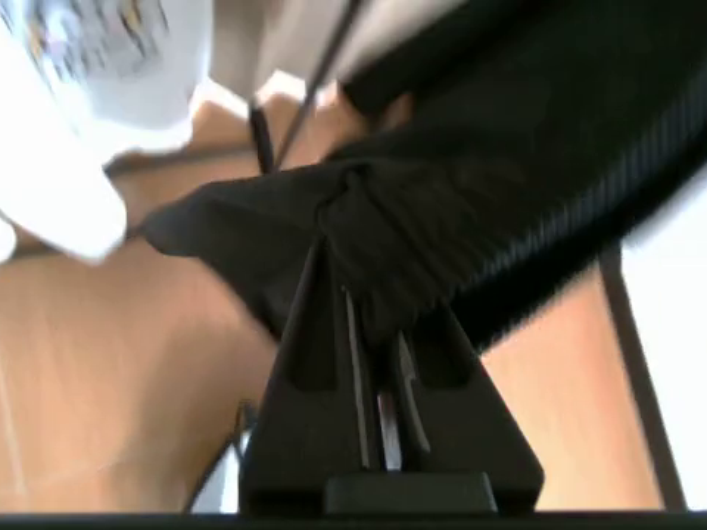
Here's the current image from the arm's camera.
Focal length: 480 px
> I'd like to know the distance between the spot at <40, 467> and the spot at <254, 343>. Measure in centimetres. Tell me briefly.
Estimated: 54.7 cm.
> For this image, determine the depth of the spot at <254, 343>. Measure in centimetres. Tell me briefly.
122.4 cm.
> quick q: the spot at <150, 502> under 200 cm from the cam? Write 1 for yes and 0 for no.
1
